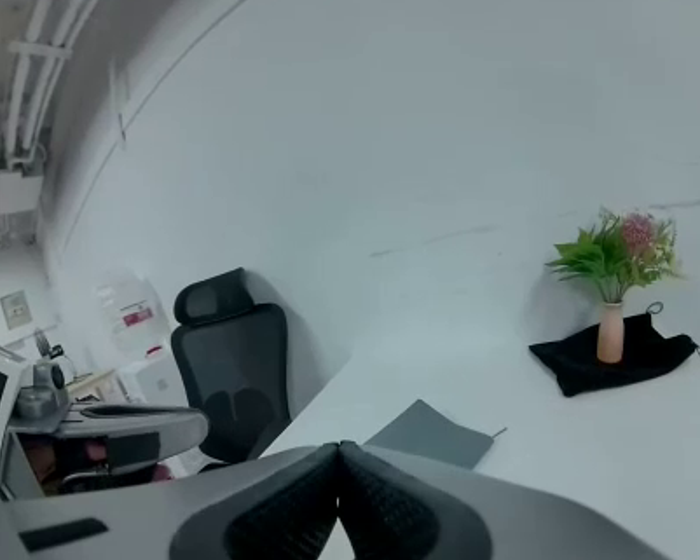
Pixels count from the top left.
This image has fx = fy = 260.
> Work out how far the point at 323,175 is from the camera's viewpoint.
28.8 in
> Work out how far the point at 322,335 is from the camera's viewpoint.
33.1 in
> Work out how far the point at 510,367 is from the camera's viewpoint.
20.8 in
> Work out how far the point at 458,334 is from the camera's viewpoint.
26.2 in
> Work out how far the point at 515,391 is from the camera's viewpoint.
17.3 in
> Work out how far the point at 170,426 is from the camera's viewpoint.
5.6 in
